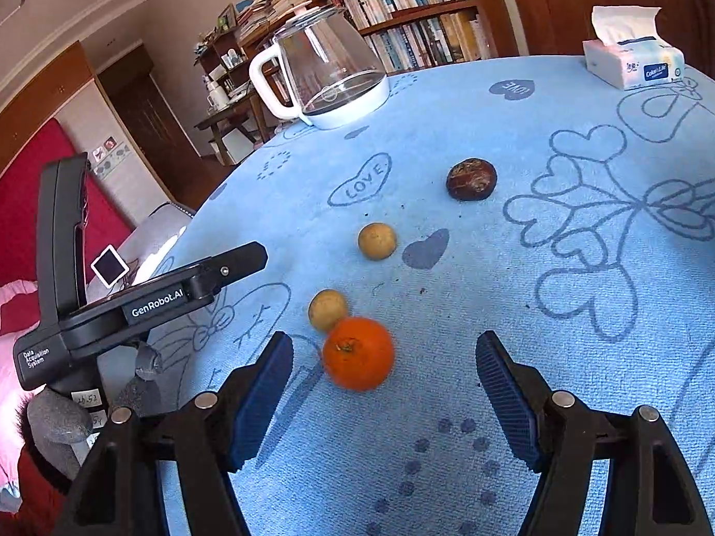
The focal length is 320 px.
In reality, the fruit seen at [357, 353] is 3.7 centimetres wide.
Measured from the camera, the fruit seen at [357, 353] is 14.9 centimetres away.
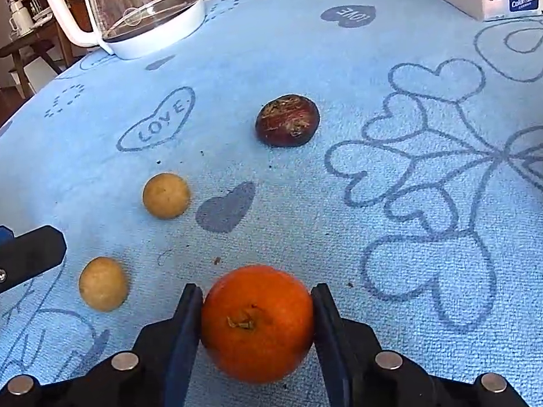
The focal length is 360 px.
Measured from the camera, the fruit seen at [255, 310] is 10.2 centimetres away.
